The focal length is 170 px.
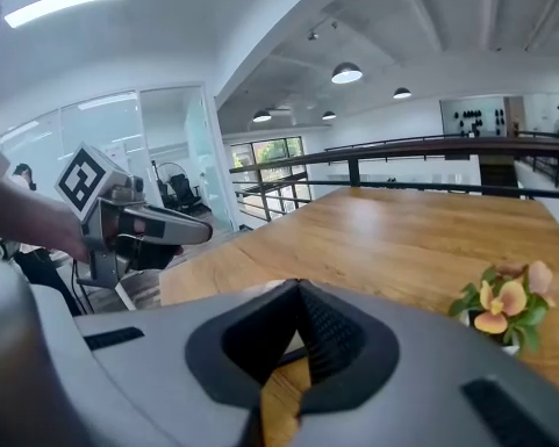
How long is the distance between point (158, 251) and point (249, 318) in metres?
0.211

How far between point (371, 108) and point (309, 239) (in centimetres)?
618.6

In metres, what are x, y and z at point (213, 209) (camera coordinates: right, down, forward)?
(-1.317, -0.254, 3.408)

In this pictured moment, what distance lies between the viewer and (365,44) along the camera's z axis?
2310 mm

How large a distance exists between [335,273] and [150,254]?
344mm

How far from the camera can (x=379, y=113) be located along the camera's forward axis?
173.67 inches

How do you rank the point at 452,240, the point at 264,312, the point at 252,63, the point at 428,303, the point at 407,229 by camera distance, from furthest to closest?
the point at 252,63, the point at 407,229, the point at 452,240, the point at 428,303, the point at 264,312

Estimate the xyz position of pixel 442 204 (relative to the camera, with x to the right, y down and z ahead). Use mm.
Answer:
(593, -47, 488)

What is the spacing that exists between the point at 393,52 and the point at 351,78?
7.504ft

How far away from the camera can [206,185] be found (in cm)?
320.5

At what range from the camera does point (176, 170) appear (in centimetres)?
383.6

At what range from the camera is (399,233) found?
431 mm

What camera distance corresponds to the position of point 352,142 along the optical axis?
17.892 feet

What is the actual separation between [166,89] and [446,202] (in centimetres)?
309.0

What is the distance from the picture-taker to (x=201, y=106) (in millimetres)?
2187

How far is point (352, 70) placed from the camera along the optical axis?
184.9 centimetres

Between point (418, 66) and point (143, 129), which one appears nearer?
point (143, 129)

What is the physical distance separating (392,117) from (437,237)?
5.927 meters

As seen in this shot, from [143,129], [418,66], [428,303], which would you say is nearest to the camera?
[428,303]

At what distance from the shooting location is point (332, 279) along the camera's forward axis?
0.362 metres

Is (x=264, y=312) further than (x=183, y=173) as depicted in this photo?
No

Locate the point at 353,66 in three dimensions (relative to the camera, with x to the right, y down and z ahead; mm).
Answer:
(1084, -2330, 1849)
